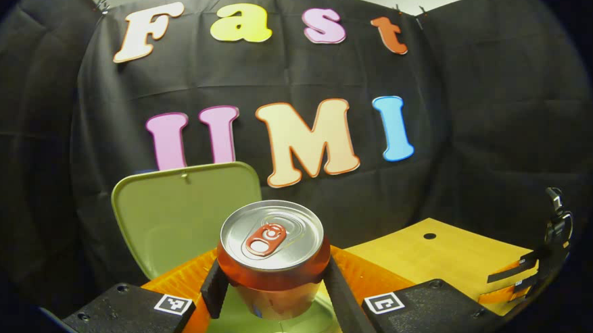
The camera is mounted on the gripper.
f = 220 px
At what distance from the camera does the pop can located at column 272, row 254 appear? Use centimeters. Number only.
10.1

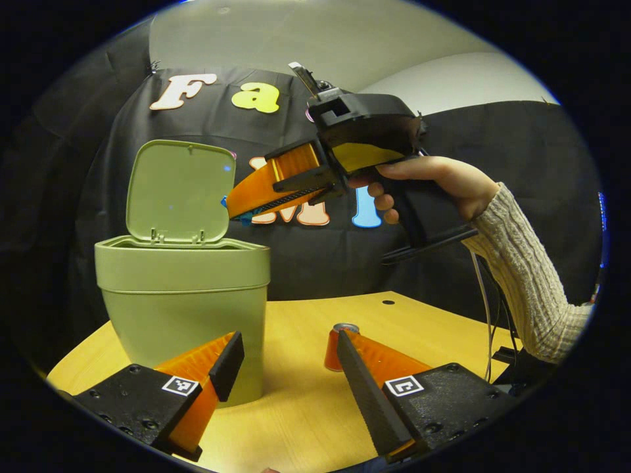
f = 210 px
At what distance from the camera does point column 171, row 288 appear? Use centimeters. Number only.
13.7

